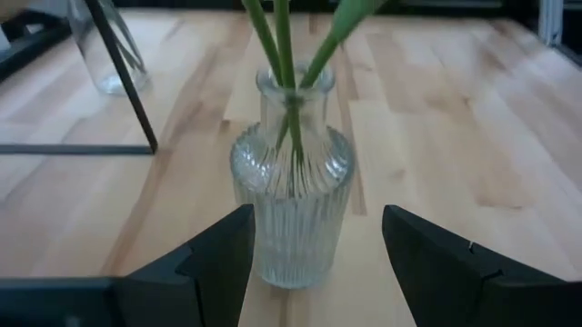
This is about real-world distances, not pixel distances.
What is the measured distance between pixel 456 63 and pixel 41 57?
0.580 meters

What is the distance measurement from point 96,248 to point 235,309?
0.557 feet

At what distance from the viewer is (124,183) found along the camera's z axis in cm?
24.3

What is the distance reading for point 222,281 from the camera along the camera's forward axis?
0.071 meters

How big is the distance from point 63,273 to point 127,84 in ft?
0.442

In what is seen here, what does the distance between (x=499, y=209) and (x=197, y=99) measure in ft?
1.020

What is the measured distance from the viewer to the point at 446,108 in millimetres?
330

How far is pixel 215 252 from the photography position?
6.8cm

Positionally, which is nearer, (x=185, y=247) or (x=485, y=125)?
(x=185, y=247)

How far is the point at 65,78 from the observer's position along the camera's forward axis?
1.190ft

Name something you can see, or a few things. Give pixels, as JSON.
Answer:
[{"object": "ribbed vase", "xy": [291, 182]}]

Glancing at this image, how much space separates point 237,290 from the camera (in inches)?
3.31

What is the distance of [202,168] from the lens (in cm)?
25.5

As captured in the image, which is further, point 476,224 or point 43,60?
point 43,60

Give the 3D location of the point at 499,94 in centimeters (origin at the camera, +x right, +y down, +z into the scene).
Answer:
(25.1, -8.8, 35.5)

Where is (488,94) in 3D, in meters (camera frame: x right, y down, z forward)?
(0.237, -0.087, 0.354)

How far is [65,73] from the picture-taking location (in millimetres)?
372

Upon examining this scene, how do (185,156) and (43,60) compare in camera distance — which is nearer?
(185,156)
